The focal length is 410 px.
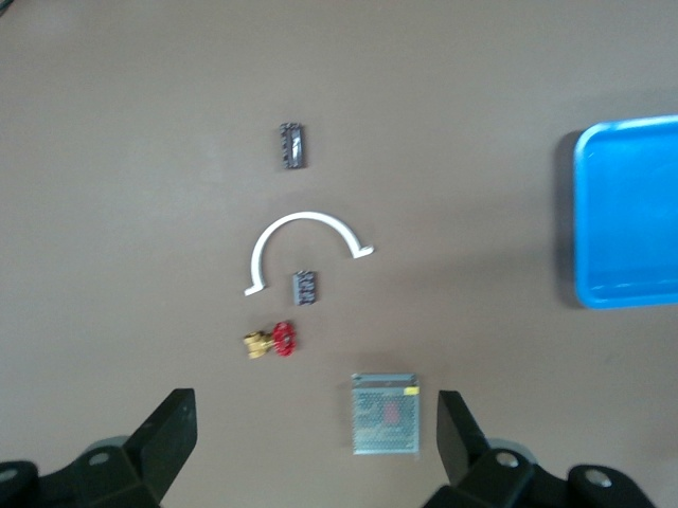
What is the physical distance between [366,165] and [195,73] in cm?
28.0

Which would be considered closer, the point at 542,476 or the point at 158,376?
the point at 542,476

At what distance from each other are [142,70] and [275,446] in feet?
2.02

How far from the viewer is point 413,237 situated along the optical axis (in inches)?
24.28

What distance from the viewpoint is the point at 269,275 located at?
2.074 ft

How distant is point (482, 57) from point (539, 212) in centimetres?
23.7

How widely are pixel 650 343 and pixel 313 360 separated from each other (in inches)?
20.74

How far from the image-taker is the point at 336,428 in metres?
0.67

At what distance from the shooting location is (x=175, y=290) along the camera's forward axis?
0.64 meters

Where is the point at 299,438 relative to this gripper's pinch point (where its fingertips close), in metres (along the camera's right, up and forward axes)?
(-0.061, -0.235, 0.509)

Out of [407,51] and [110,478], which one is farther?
[407,51]

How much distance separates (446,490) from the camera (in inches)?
3.41

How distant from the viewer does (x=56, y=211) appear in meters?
0.63

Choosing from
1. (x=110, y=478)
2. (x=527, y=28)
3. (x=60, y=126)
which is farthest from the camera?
(x=60, y=126)

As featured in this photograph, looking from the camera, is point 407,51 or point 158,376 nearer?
point 407,51

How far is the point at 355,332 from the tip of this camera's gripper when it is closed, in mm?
482

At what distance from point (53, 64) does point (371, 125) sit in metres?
0.47

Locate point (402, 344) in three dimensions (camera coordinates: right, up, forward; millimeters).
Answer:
(93, -135, 642)

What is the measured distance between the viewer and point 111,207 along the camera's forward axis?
623 mm

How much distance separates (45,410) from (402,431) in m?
0.59

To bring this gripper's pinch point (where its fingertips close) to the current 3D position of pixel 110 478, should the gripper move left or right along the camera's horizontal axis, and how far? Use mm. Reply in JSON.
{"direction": "left", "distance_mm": 45}

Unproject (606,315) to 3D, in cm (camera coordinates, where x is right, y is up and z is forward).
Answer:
(40.7, -8.8, 62.7)

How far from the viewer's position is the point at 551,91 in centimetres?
57.9

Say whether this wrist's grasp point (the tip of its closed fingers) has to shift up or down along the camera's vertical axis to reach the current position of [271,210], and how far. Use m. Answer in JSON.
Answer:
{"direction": "up", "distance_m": 0.135}

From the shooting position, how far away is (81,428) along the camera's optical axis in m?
0.68

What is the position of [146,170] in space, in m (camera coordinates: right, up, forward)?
(-0.294, 0.132, 0.613)

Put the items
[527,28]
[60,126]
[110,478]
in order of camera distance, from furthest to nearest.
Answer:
[60,126] → [527,28] → [110,478]
